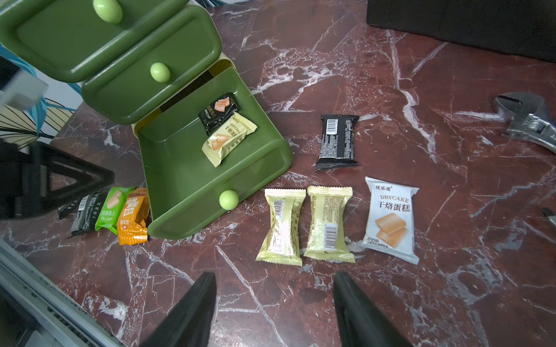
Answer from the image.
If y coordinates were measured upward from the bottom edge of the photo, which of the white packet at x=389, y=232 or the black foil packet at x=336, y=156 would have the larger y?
the black foil packet
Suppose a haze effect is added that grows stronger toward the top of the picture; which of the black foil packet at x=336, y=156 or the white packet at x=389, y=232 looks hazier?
the black foil packet
